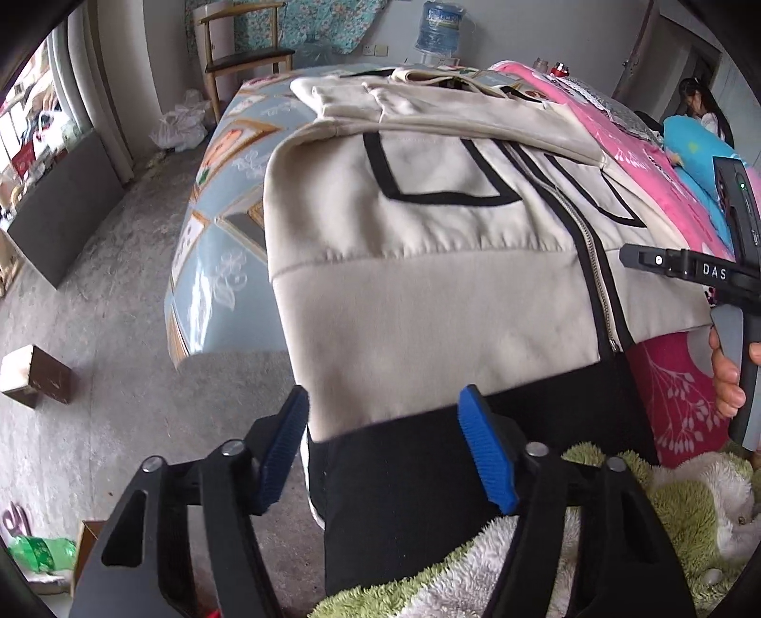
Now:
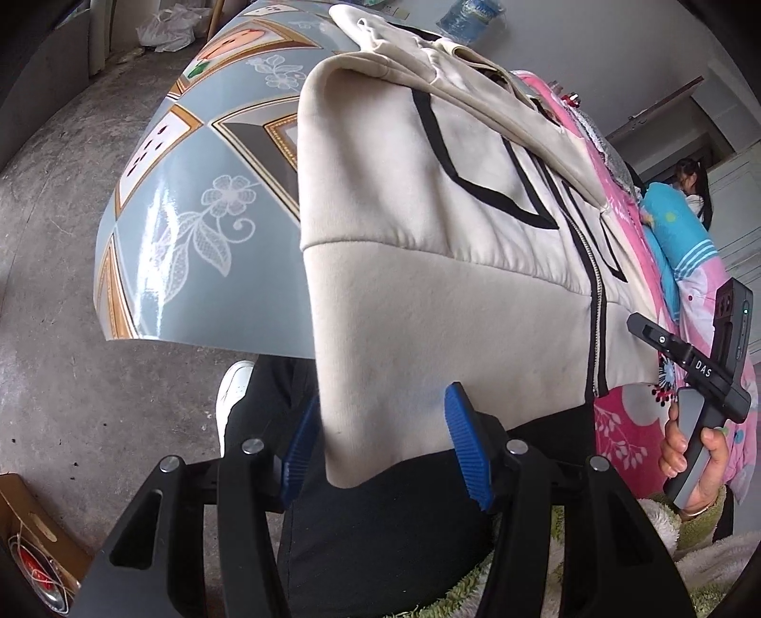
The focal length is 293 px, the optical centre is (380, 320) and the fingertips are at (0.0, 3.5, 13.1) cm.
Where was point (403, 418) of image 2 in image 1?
[363, 385]
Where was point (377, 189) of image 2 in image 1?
[318, 229]
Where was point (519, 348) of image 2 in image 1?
[481, 317]
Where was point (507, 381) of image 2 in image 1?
[474, 350]
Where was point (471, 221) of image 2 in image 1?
[403, 225]
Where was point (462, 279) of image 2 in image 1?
[391, 272]
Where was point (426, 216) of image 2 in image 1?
[354, 235]
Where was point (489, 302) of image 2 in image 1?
[427, 284]
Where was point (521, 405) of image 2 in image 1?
[503, 371]
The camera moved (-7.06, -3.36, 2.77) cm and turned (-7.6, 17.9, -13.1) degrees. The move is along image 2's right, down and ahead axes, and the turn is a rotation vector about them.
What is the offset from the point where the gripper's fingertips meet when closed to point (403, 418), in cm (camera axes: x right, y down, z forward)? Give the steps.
Same point in image 1: (363, 385)
Lens distortion: small
Without the rotation = (363, 385) rotated by (7.6, -17.9, 13.1) degrees = (257, 332)
Shift in x = 257 − 403 = -146 px
Pixels from centre = 257 − 380 = -123 px
Depth = (focal length × move right − pixels from centre × move ahead) / shift = (293 × (-7.06) − (-123) × 2.77) / (-146) = (-2068.58 − (-340.71)) / (-146) = -1727.87 / (-146) = 11.8 cm
Right of the camera ≈ 1.0 cm
Down from the camera ≈ 4.1 cm
From the fingertips = (right, down, depth) − fingertips = (1.0, 4.1, 11.8) − (0.0, 3.5, 13.1) = (1.0, 0.6, -1.3) cm
Between the fingers? yes
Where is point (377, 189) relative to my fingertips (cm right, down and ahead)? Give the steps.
Same point in image 1: (318, 229)
Lens distortion: small
Without the rotation = (318, 229) rotated by (7.6, -17.9, 13.1) degrees = (238, 145)
Shift in x = 238 − 377 = -139 px
Pixels from centre = 238 − 380 = -142 px
Depth = (focal length × move right − pixels from centre × move ahead) / shift = (293 × (-7.06) − (-142) × 2.77) / (-139) = (-2068.58 − (-393.34)) / (-139) = -1675.24 / (-139) = 12.1 cm
Right of the camera ≈ -0.2 cm
Down from the camera ≈ -5.8 cm
From the fingertips = (right, down, depth) − fingertips = (-0.2, -5.8, 12.1) − (0.0, 3.5, 13.1) = (-0.2, -9.3, -1.0) cm
Between the fingers? no
